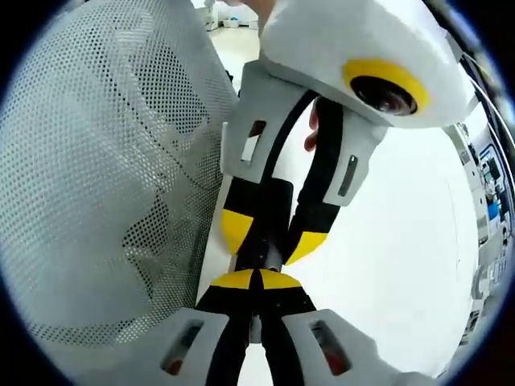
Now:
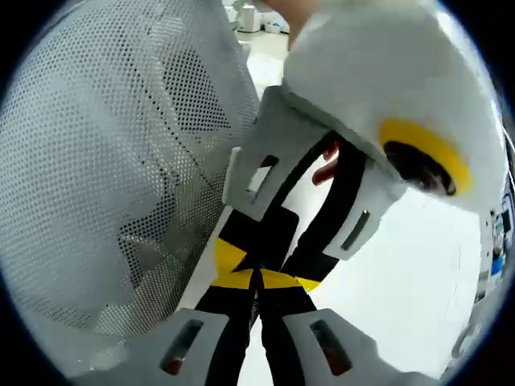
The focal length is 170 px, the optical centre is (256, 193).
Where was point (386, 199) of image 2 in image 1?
[370, 142]
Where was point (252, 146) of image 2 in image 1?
[239, 116]
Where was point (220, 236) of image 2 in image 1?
[225, 207]
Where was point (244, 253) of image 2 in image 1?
[251, 219]
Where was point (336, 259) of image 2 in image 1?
[337, 206]
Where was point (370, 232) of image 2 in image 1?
[362, 175]
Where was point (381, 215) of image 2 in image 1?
[368, 157]
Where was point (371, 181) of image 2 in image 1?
[352, 129]
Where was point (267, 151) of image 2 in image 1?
[254, 118]
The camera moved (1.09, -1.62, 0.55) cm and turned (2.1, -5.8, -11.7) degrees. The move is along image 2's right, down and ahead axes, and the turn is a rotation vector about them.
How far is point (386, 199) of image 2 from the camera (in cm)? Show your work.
Match in image 1: (370, 142)
Lens distortion: too large to triangulate
Estimated depth ≈ 7.2 cm
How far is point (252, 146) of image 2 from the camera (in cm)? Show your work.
Match in image 1: (239, 116)
Lens distortion: too large to triangulate
Estimated depth ≈ 7.4 cm
